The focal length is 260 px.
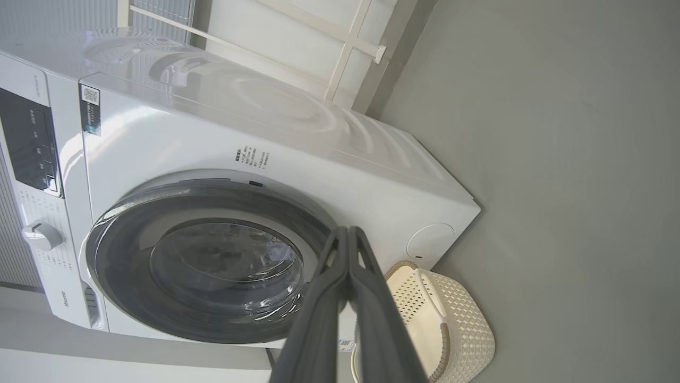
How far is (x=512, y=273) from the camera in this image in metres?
0.432

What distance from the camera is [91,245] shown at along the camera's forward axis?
367mm

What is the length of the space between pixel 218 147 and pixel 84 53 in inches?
9.12

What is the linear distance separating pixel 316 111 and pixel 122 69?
1.098 ft

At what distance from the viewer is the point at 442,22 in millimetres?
829

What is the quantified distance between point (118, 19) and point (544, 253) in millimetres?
1312

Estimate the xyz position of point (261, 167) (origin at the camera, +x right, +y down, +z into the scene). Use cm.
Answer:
(-11.7, -3.3, 38.7)

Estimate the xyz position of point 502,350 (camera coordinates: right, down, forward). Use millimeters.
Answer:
(267, 263, 416)

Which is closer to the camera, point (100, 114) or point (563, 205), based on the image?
point (100, 114)

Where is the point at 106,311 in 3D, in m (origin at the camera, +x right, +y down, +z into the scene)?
(-0.495, 0.259, 0.528)

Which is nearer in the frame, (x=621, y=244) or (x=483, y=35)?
(x=621, y=244)

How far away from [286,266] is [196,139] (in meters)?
0.328

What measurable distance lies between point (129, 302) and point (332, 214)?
412 millimetres

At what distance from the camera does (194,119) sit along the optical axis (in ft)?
1.107

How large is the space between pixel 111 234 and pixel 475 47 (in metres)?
0.854

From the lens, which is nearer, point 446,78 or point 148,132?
point 148,132

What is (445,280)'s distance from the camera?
47.3 cm

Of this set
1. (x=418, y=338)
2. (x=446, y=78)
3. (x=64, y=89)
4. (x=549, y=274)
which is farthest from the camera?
(x=446, y=78)

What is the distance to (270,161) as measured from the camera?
384 millimetres

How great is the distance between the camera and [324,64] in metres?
1.041

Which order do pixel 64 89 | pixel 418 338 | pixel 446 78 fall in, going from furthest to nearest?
pixel 446 78
pixel 418 338
pixel 64 89

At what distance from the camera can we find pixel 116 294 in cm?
44.2

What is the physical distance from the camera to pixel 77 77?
29.3 centimetres
